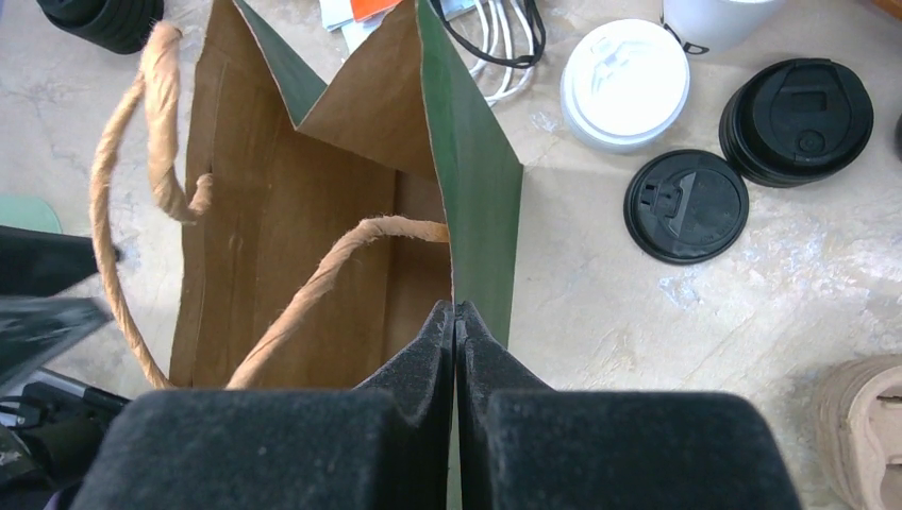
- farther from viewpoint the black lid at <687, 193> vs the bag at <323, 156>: black lid
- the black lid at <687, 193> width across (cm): 9
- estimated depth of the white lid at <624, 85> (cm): 33
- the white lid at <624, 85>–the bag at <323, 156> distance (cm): 23
